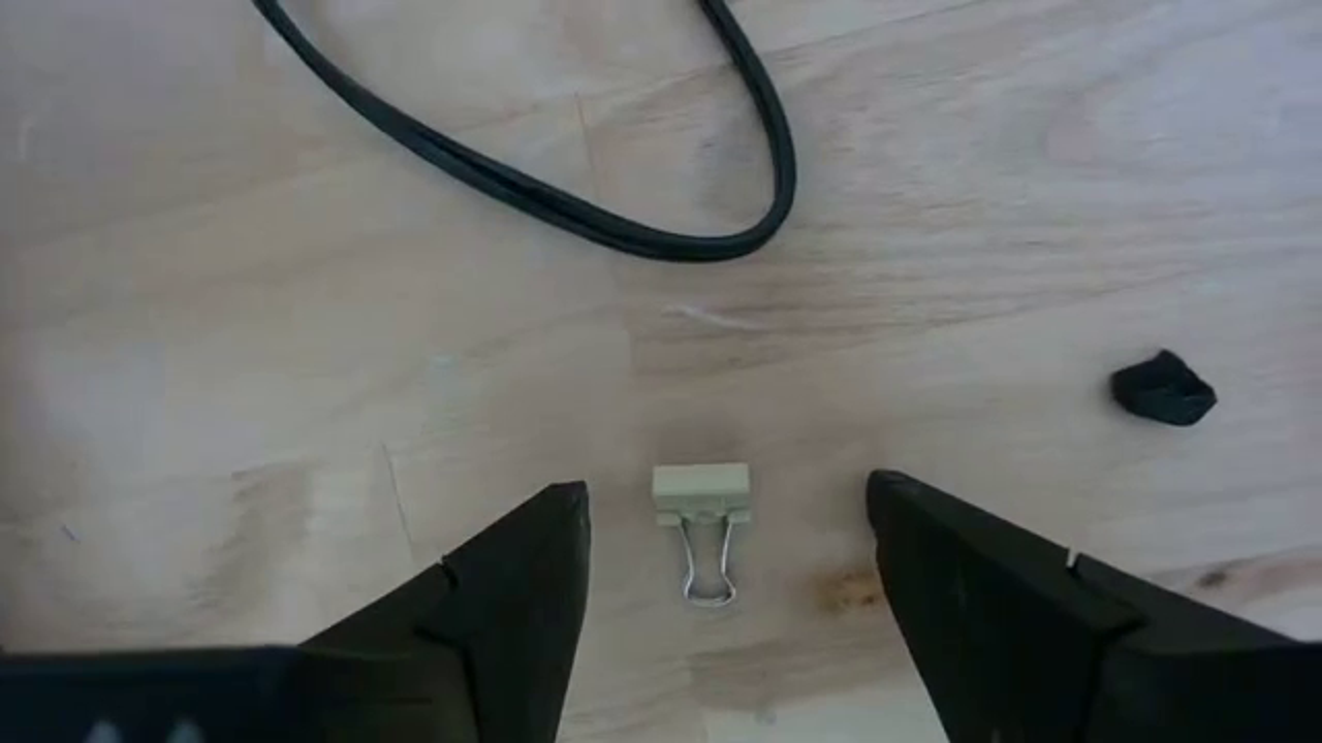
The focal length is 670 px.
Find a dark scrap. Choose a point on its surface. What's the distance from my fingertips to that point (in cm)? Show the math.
Where the fingertips would meet: at (728, 496), depth ≈ 11.0 cm
Dark scrap: at (1163, 386), depth ≈ 10.1 cm
Ahead = object depth − fingertip depth = 10.1 − 11.0 = -0.9 cm
Right of the fingertips ≈ 6.6 cm
Down from the fingertips ≈ -1.8 cm
Straight-line distance = √(ahead² + right² + down²) = √((-0.9)² + 6.6² + (-1.8)²) = 6.9 cm
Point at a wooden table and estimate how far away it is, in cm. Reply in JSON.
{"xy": [992, 186], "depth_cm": 10.2}
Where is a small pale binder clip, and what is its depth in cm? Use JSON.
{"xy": [703, 525], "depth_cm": 11.5}
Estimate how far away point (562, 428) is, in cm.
11.5
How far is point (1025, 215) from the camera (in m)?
0.102
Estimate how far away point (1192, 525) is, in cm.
10.5
